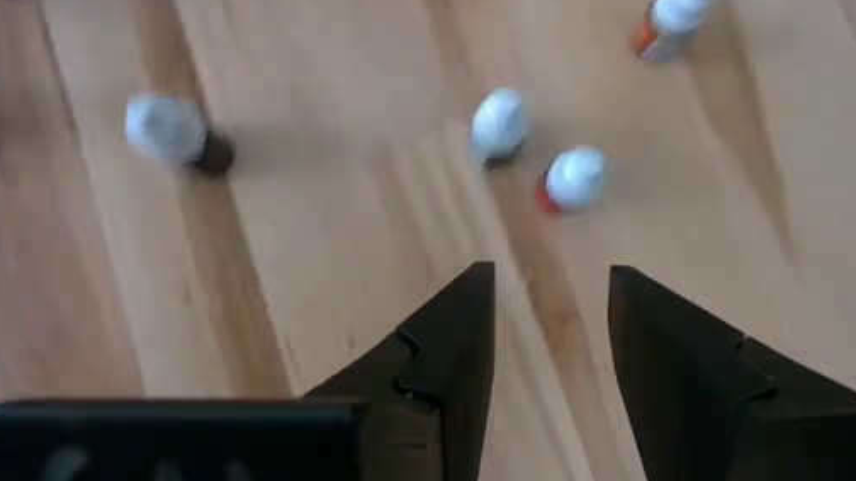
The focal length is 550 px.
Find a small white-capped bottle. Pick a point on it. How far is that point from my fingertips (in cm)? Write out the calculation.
Where the fingertips would meet: at (563, 294), depth ≈ 11.0 cm
Small white-capped bottle: at (573, 181), depth ≈ 17.2 cm
Forward = object depth − fingertip depth = 17.2 − 11.0 = 6.2 cm
Right of the fingertips ≈ 0.9 cm
Down from the fingertips ≈ -2.4 cm
Total distance = √(forward² + right² + down²) = √(6.2² + 0.9² + (-2.4)²) = 6.7 cm
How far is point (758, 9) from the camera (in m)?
0.241
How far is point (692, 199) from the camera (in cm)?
22.2
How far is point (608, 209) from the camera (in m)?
0.217
